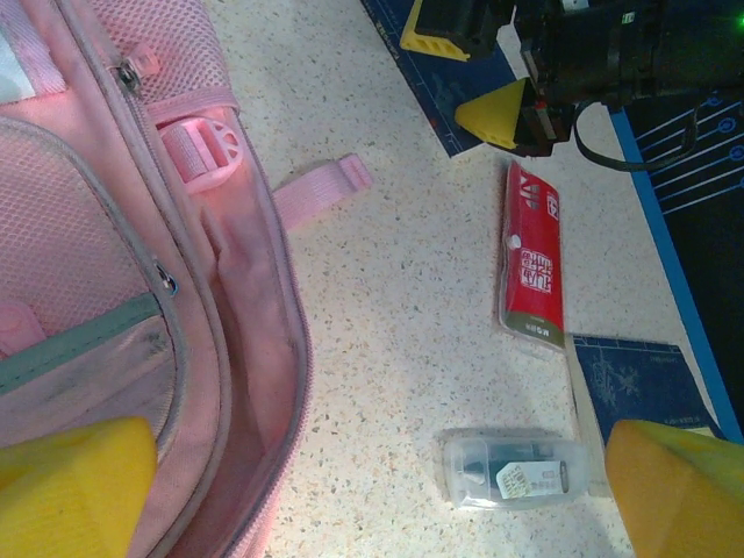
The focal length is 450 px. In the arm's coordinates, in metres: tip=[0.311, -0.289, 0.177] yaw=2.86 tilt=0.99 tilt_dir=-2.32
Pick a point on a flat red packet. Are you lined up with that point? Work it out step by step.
Flat red packet: at (533, 263)
Spot straight below the gripper: (193, 447)
Error right in the image ≈ 0.256 m
Error up in the image ≈ 0.153 m
Image right, in the arm's axes = (cos(yaw), sin(yaw)) = (cos(2.86), sin(2.86)) = (-0.961, 0.278)
Image up, in the arm's axes = (-sin(yaw), cos(yaw)) = (-0.278, -0.961)
Move = error right × image right + error up × image up = 0.256 × (-0.961, 0.278) + 0.153 × (-0.278, -0.961) = (-0.289, -0.076) m
Goal = tip + move = (0.311, -0.289) + (-0.289, -0.076) = (0.022, -0.365) m
Distance to move = √((-0.289)² + (-0.076)²) = 0.299 m
Lined up (within 0.02 m)? 0.299 ≥ 0.02, so no
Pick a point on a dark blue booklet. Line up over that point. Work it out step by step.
Dark blue booklet: at (639, 384)
Spot straight below the gripper: (193, 447)
Error right in the image ≈ 0.383 m
Error up in the image ≈ 0.060 m
Image right, in the arm's axes = (cos(yaw), sin(yaw)) = (cos(2.86), sin(2.86)) = (-0.961, 0.278)
Image up, in the arm's axes = (-sin(yaw), cos(yaw)) = (-0.278, -0.961)
Move = error right × image right + error up × image up = 0.383 × (-0.961, 0.278) + 0.060 × (-0.278, -0.961) = (-0.385, 0.049) m
Goal = tip + move = (0.311, -0.289) + (-0.385, 0.049) = (-0.074, -0.240) m
Distance to move = √((-0.385)² + 0.049²) = 0.388 m
Already lined up (within 0.02 m)? 0.388 ≥ 0.02, so no
